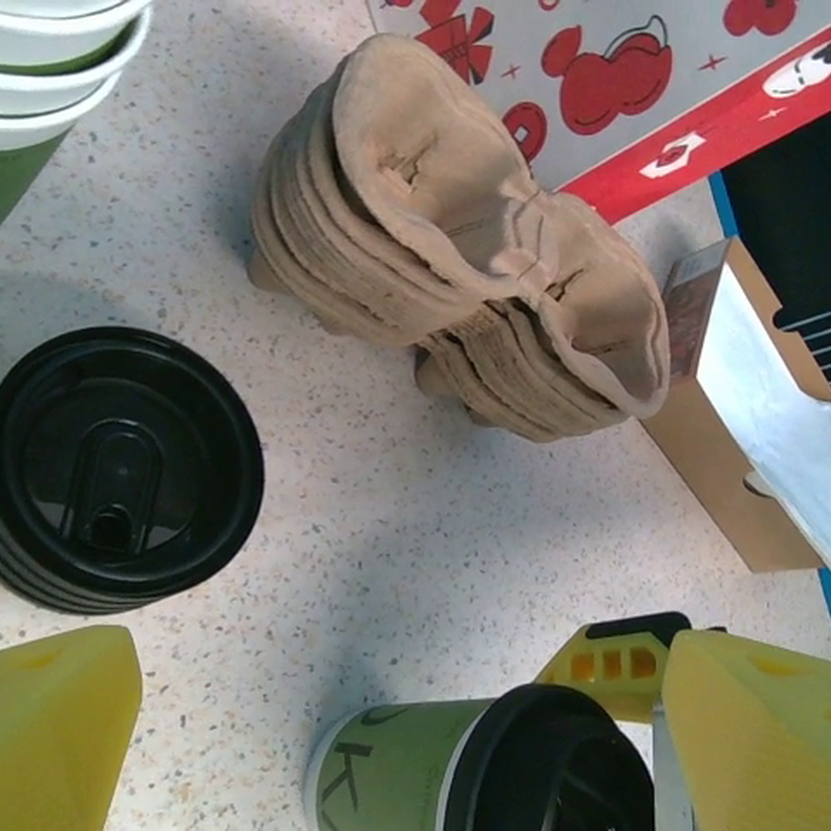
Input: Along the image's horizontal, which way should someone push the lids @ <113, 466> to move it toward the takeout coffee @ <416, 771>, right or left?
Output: right
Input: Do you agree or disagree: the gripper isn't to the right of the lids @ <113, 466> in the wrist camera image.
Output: disagree
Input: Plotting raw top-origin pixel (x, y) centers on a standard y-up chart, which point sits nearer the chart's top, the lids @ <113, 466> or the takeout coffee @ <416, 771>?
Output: the takeout coffee
